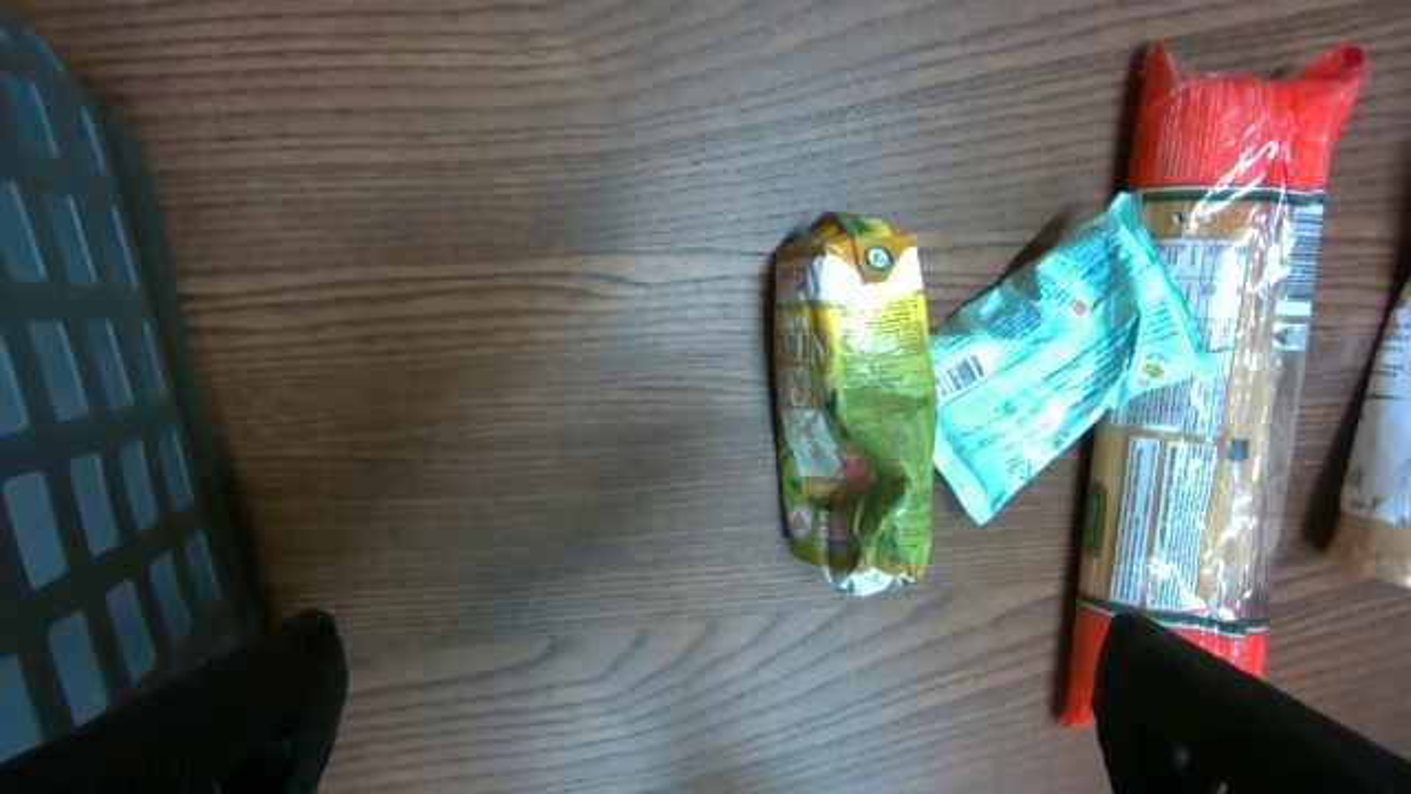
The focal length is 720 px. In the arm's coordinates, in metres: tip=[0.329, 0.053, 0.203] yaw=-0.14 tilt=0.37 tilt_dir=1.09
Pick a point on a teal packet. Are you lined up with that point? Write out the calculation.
Teal packet: pixel (1074, 338)
Spot straight below the gripper: (644, 423)
Gap right in the image ≈ 0.176 m
Gap up in the image ≈ 0.038 m
Image right, in the arm's axes = (cos(yaw), sin(yaw)) = (cos(-0.14), sin(-0.14)) = (0.990, -0.140)
Image up, in the arm's axes = (-sin(yaw), cos(yaw)) = (0.140, 0.990)
Move = gap right · image right + gap up · image up = 0.176 · (0.990, -0.140) + 0.038 · (0.140, 0.990) = (0.180, 0.013) m
Goal = tip + move = (0.329, 0.053) + (0.180, 0.013) = (0.509, 0.066) m
Length of the move = √(0.180² + 0.013²) = 0.180 m
Lined up (within 0.02 m)? 0.180 ≥ 0.02, so no
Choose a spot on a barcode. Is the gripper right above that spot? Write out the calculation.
Barcode: pixel (1295, 305)
Spot straight below the gripper: (644, 423)
Gap right in the image ≈ 0.264 m
Gap up in the image ≈ 0.052 m
Image right, in the arm's axes = (cos(yaw), sin(yaw)) = (cos(-0.14), sin(-0.14)) = (0.990, -0.140)
Image up, in the arm's axes = (-sin(yaw), cos(yaw)) = (0.140, 0.990)
Move = gap right · image right + gap up · image up = 0.264 · (0.990, -0.140) + 0.052 · (0.140, 0.990) = (0.269, 0.015) m
Goal = tip + move = (0.329, 0.053) + (0.269, 0.015) = (0.598, 0.068) m
Length of the move = √(0.269² + 0.015²) = 0.269 m
Lined up (within 0.02 m)? 0.269 ≥ 0.02, so no
